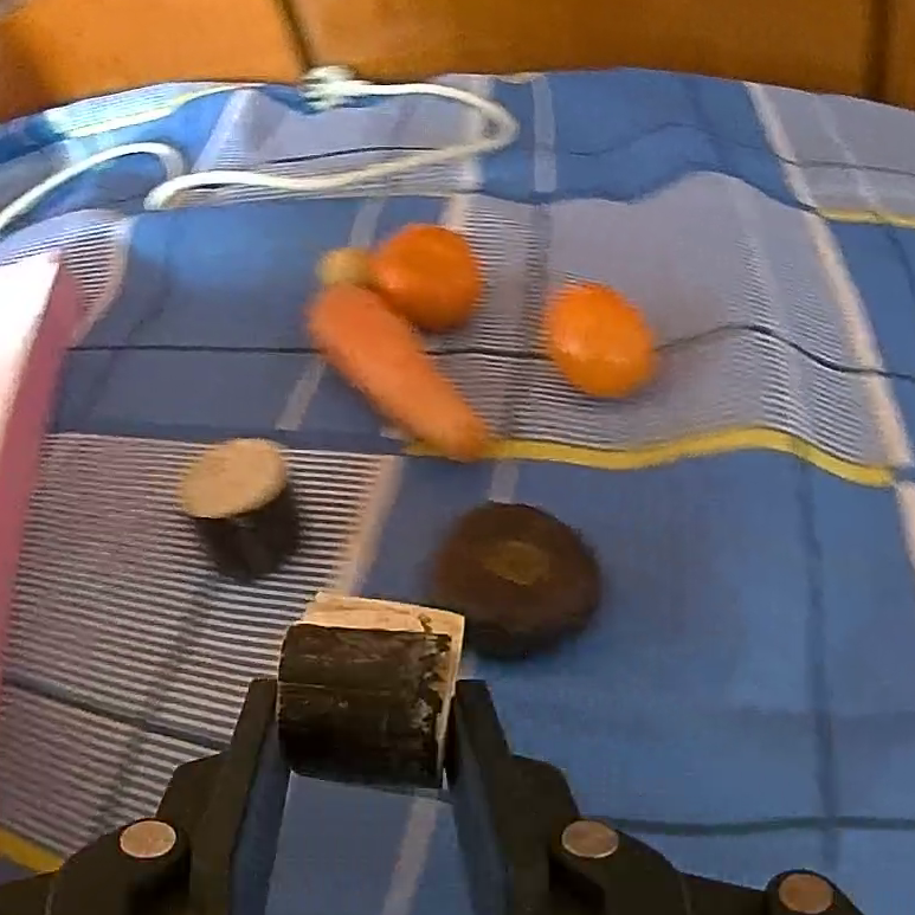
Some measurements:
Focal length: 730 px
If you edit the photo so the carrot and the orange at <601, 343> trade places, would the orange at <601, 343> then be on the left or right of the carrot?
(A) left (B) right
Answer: A
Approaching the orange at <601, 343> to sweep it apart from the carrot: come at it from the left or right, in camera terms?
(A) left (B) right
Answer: A
